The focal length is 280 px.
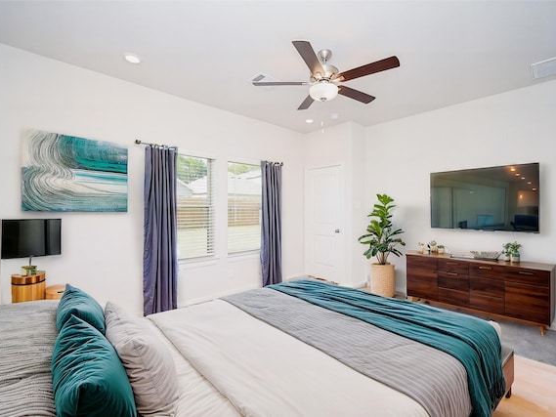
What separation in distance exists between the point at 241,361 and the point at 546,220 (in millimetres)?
3820

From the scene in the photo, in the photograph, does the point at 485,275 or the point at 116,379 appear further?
the point at 485,275

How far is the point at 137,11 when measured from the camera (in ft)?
7.42

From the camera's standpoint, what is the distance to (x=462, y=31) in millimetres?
2344

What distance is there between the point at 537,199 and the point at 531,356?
68.3 inches

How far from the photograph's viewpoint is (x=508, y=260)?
3299 millimetres

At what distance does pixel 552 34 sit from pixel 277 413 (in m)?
3.51

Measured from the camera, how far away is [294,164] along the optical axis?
5.35 m

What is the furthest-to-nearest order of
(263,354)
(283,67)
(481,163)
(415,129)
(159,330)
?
(415,129), (481,163), (283,67), (159,330), (263,354)

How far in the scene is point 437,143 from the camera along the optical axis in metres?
4.14

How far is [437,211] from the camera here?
4014 mm

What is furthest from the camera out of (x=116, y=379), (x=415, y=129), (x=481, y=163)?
(x=415, y=129)

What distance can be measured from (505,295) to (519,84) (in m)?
2.49

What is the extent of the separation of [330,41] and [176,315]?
2.62m

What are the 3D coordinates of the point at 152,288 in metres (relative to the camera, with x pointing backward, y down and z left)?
(-3.51, 0.97, 1.51)

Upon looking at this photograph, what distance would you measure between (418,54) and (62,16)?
3120mm

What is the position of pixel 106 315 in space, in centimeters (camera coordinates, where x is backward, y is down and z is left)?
(-154, 57, 90)

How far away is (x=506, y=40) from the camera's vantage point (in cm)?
243

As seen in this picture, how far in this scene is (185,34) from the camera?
8.30ft

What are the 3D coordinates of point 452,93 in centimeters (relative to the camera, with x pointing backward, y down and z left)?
(-354, -148, -225)

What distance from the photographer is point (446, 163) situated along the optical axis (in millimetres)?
4054

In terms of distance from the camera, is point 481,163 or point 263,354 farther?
point 481,163

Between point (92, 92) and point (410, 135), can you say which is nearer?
point (92, 92)
